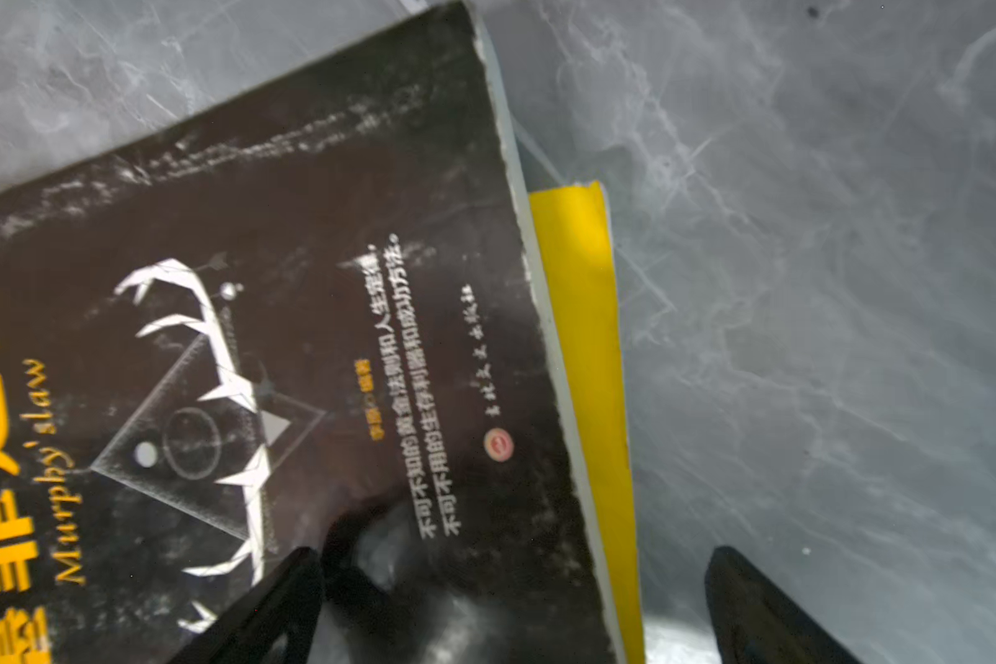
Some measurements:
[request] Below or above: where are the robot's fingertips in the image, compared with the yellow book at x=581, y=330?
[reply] below
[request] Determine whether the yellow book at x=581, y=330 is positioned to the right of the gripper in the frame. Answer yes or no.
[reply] yes
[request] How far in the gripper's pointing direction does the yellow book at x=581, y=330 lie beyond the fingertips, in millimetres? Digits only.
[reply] 25
